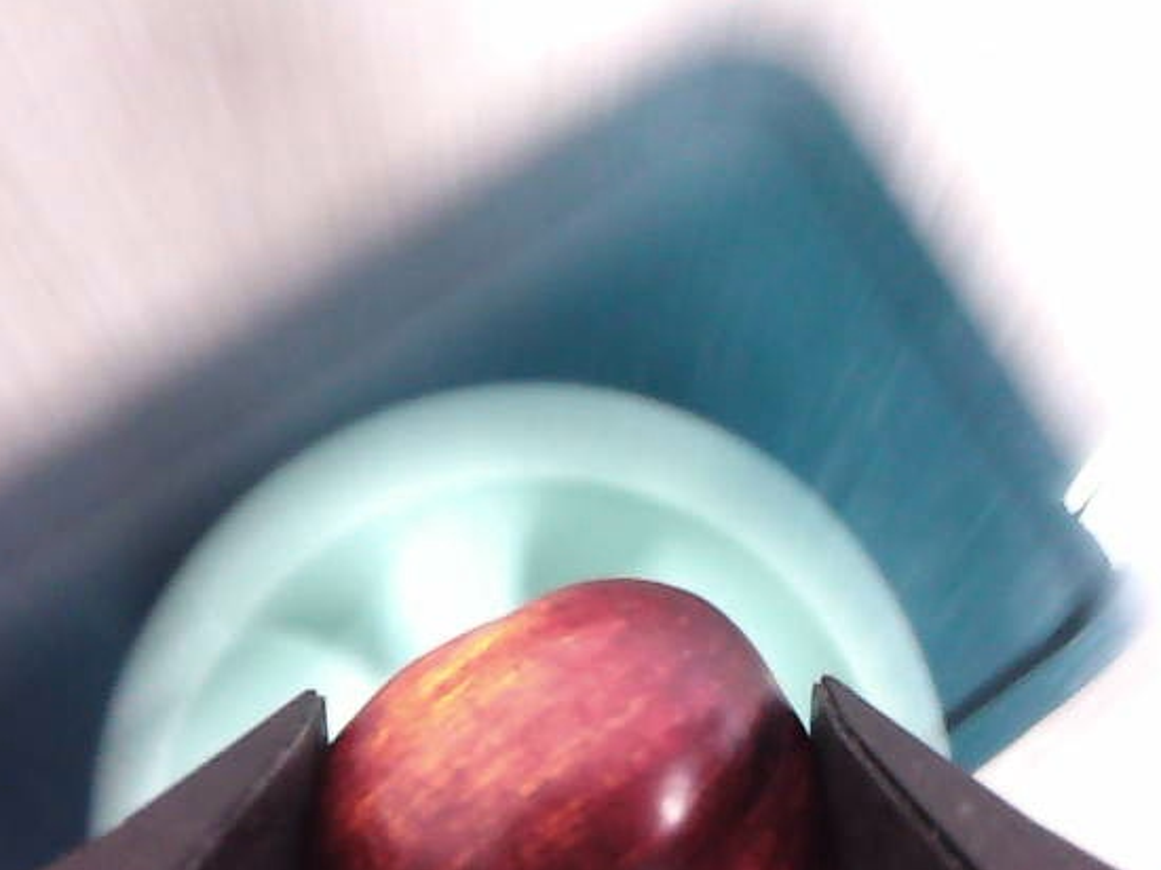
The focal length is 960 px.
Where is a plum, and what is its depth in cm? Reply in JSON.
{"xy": [577, 786], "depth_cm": 9.4}
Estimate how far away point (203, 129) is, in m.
0.200
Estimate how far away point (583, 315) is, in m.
0.204
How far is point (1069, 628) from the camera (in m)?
0.208
